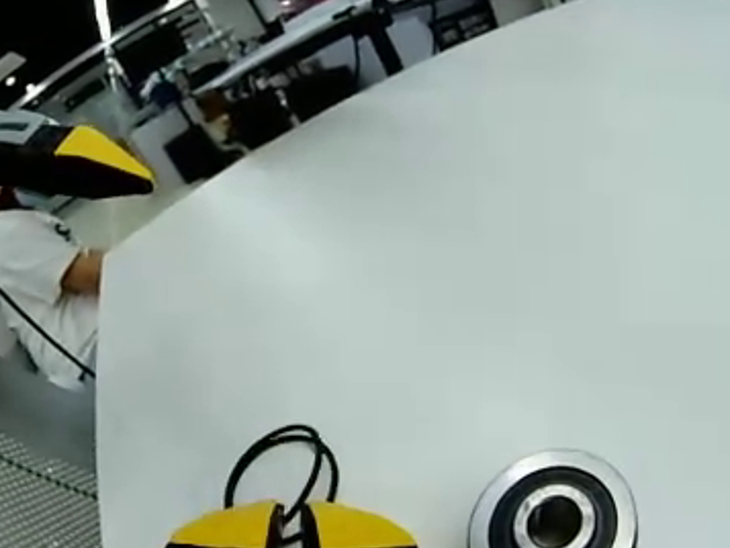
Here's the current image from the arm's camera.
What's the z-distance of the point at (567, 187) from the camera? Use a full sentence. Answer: From the lens, the point at (567, 187) is about 21.6 centimetres away.
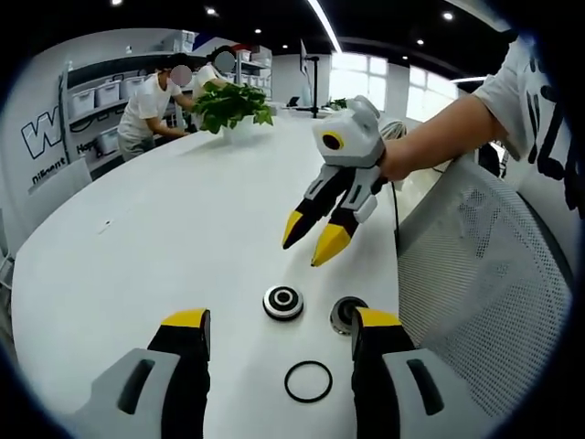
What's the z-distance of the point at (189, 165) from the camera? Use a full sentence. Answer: From the lens, the point at (189, 165) is about 58.2 centimetres away.
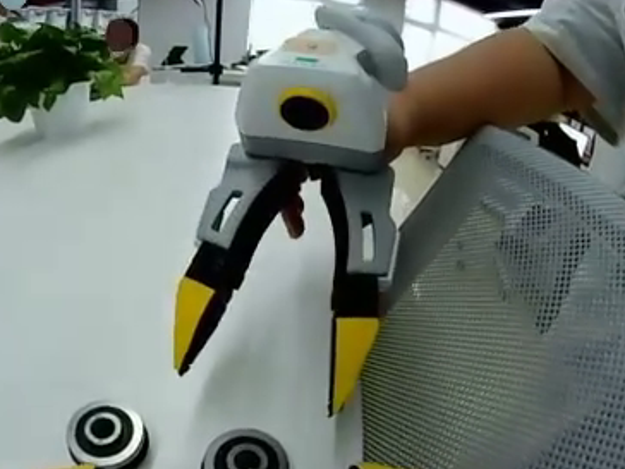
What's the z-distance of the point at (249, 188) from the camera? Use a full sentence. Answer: From the lens, the point at (249, 188) is about 20.2 centimetres away.
